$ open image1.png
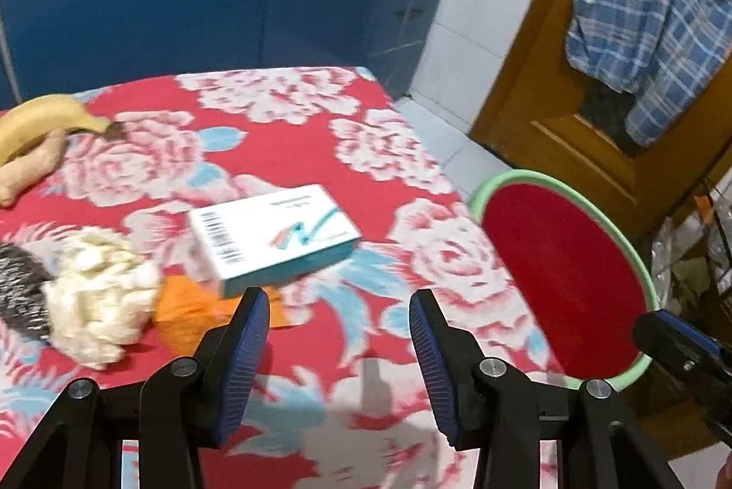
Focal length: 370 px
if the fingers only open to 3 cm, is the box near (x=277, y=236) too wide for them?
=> Yes
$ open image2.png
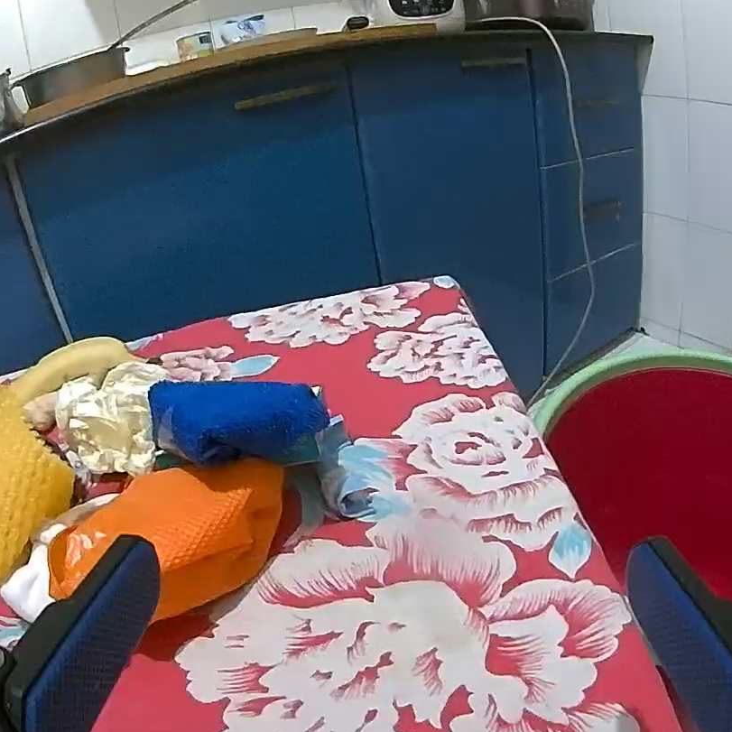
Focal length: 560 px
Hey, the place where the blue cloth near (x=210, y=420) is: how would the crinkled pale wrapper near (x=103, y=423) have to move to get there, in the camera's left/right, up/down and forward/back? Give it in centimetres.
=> right by 8.2; up by 0.7; back by 5.2
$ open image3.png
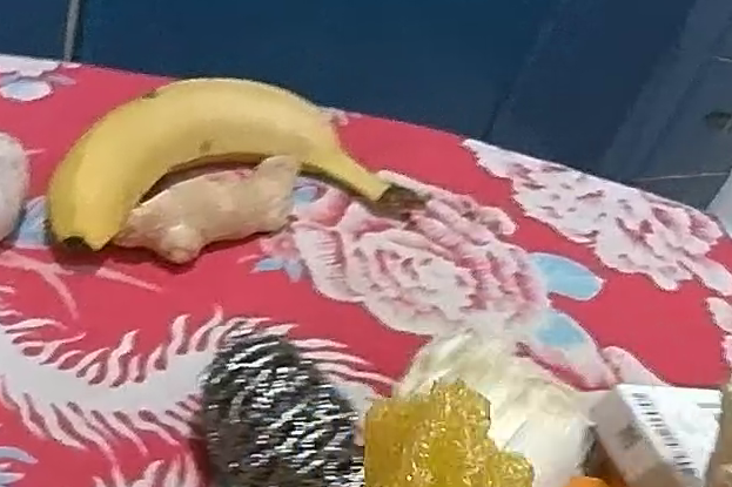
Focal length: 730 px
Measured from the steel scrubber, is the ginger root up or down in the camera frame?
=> up
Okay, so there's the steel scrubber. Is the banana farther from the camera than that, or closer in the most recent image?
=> farther
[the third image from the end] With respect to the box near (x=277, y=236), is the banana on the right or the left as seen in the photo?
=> left
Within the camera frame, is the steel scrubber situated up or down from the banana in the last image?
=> down
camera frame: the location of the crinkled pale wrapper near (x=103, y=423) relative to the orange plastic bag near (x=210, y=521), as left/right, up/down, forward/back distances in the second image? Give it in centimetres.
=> left by 8.3; up by 3.5; forward by 5.7
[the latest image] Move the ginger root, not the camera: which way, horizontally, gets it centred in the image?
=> right
